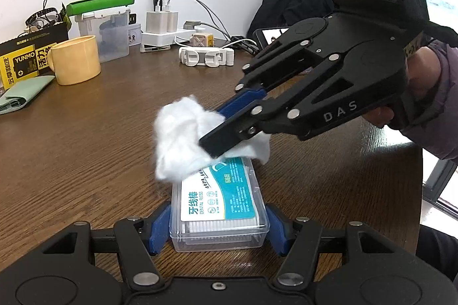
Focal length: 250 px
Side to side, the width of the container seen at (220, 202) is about 2.2 in.
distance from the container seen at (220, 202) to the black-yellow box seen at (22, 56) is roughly 22.6 in
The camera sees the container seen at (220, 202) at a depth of 5.7 in.
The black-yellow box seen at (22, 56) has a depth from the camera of 15.7 in.
